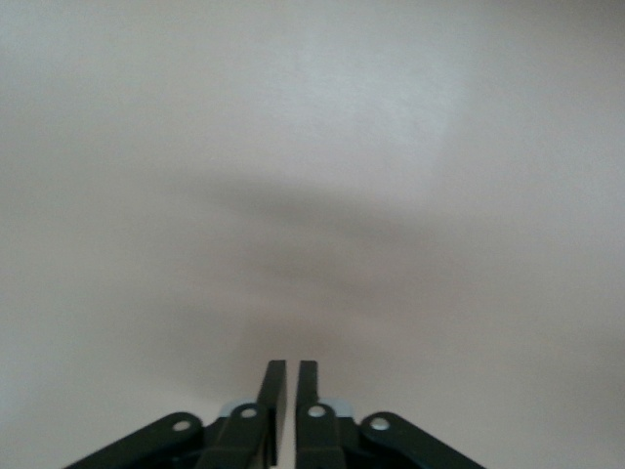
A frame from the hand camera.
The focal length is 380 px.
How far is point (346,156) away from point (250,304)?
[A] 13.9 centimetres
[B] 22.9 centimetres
B
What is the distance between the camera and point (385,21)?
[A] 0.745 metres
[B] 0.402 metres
B
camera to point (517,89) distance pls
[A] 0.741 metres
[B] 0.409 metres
B
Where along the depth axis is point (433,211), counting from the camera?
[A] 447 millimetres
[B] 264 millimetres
A
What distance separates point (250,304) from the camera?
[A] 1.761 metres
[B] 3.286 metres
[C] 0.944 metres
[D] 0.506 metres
D
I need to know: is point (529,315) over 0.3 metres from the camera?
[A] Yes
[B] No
A
